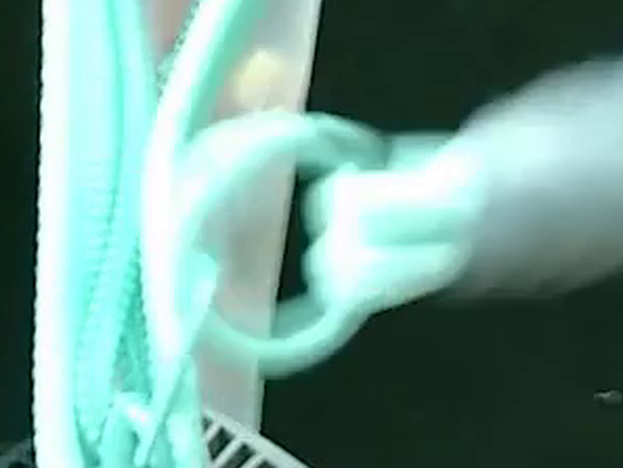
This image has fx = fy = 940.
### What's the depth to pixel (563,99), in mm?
Approx. 308 mm.

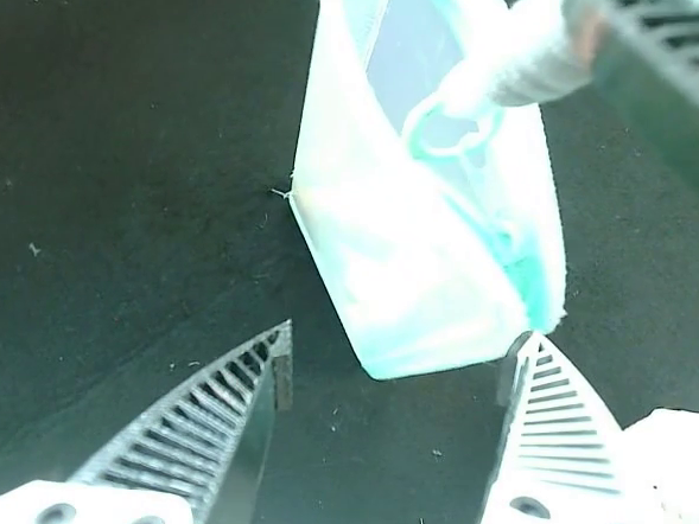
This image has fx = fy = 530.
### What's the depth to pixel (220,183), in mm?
Approx. 354 mm.

